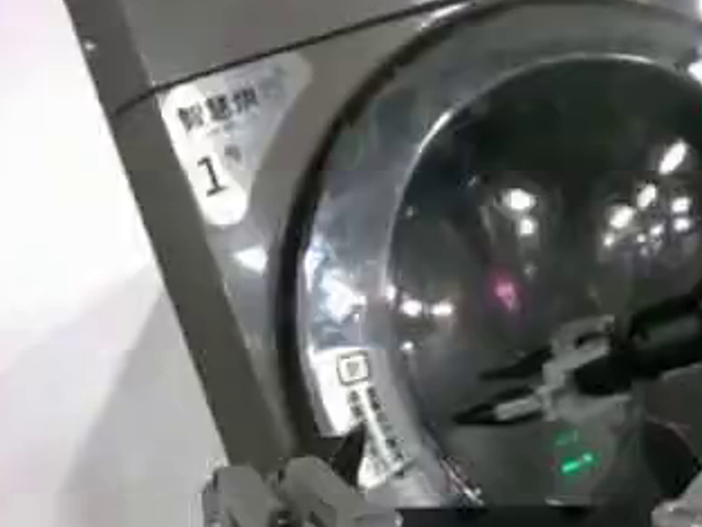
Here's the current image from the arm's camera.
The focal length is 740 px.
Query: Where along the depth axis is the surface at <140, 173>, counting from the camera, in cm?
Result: About 63.5 cm.
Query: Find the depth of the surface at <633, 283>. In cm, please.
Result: 63.9 cm from the camera.
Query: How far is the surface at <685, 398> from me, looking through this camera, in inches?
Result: 24.1 in from the camera.
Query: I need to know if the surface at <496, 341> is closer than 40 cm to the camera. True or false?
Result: False.
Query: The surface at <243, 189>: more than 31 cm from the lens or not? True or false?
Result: True.
